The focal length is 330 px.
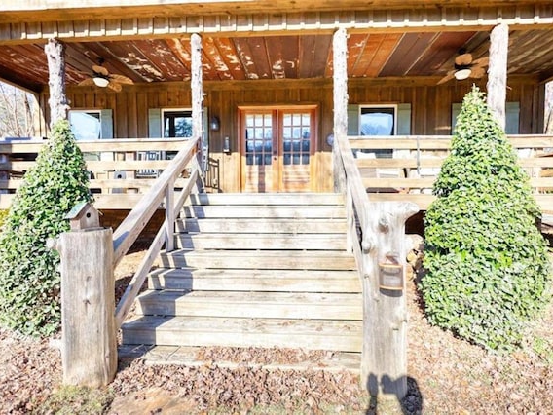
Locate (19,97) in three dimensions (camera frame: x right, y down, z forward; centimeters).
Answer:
(-1110, -474, 1439)

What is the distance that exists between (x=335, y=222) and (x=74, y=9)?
4113 millimetres

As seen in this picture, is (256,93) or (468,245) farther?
(256,93)

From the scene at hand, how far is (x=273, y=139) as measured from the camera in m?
6.94

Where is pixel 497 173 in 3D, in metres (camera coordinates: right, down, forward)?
(1.78, -0.27, 2.67)

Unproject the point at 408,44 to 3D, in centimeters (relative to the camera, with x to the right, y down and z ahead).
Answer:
(200, -247, 503)

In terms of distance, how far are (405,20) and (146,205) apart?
12.5 feet

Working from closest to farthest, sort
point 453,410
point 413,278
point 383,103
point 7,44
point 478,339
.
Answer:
point 453,410, point 478,339, point 413,278, point 7,44, point 383,103

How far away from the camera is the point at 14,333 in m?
2.65

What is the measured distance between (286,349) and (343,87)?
3.30 metres

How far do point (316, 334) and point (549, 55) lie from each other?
6371 millimetres

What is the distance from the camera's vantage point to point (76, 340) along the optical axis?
6.56ft

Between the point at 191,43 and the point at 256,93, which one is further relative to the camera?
the point at 256,93

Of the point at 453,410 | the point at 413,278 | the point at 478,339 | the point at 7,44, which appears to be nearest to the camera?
the point at 453,410

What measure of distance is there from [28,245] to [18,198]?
429 mm

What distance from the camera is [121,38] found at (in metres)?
4.46

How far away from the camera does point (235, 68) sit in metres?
6.06

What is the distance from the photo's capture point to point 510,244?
8.21ft

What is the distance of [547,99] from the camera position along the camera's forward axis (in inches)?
551

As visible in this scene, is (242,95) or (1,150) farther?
(242,95)

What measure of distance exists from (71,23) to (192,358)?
4596 millimetres

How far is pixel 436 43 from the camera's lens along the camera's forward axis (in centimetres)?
505

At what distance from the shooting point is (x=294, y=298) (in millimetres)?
2615
